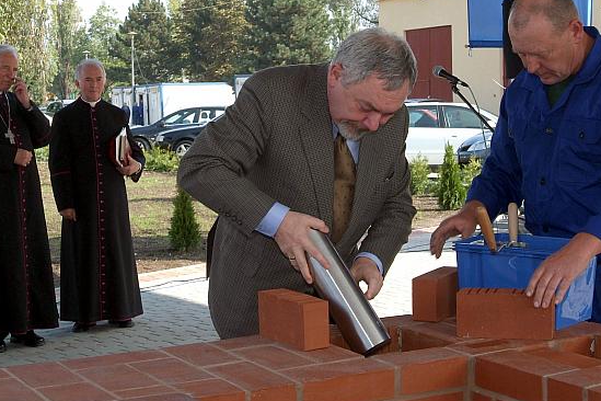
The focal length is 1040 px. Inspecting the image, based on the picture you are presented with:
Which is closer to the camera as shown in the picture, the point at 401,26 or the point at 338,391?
the point at 338,391

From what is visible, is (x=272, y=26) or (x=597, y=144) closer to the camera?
(x=597, y=144)

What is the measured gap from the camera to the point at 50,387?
2.02 meters

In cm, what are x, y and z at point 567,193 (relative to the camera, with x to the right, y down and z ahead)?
(75, -2, 289)

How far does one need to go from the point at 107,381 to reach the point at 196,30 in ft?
197

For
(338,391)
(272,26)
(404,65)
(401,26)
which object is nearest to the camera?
(338,391)

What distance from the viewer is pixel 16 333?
6563 millimetres

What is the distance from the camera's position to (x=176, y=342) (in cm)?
677

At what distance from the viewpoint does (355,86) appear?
2.61 m

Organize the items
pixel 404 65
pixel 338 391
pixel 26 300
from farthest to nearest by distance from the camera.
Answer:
pixel 26 300
pixel 404 65
pixel 338 391

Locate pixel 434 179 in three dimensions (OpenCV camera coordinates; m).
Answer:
(2.15, -0.34, 16.63)

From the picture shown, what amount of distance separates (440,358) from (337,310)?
26 centimetres

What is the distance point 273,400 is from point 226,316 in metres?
1.02

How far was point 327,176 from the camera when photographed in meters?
2.89

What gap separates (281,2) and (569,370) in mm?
53414

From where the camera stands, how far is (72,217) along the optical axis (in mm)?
7059

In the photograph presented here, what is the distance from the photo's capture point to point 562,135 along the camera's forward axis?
2878 millimetres

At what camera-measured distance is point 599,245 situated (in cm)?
246

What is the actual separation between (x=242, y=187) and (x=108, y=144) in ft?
15.0

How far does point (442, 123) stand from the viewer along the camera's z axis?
58.5ft

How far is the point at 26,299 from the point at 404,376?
4.84 m

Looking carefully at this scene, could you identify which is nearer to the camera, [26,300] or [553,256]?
[553,256]

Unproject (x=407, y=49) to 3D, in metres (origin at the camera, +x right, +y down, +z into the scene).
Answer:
(0.27, -0.38, 2.58)
